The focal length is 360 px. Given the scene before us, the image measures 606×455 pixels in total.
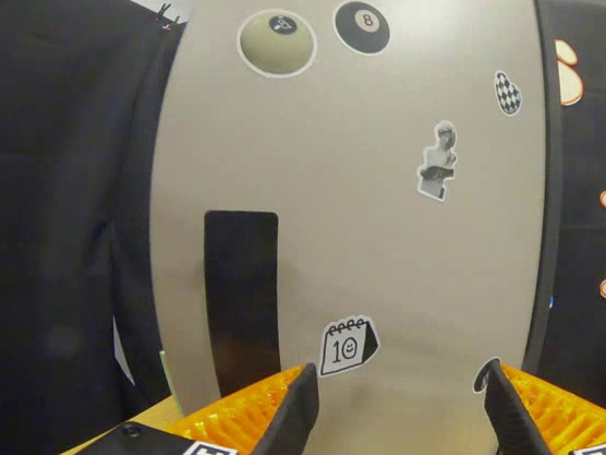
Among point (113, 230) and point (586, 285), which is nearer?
point (586, 285)

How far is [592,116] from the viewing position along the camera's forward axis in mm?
602

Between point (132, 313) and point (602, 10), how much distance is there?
165.8cm

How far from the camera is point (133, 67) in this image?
3.164ft

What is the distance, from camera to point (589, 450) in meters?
0.052

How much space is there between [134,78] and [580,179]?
4.281ft

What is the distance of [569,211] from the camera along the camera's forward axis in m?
0.635

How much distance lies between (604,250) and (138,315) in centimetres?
121.0

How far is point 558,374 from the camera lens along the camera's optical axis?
63.3cm

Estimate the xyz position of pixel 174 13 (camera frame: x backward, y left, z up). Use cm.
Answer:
(-107.5, 57.5, 90.1)

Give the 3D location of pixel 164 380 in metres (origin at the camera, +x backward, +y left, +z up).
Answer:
(-0.889, 0.433, -0.478)

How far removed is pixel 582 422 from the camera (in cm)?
7.1

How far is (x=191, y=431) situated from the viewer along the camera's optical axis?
3.91 inches

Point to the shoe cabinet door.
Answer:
(359, 205)

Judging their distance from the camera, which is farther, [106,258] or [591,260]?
[106,258]

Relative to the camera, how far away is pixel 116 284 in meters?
0.921

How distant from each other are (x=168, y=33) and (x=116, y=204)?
2.213 feet

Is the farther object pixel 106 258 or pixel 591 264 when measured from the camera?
pixel 106 258
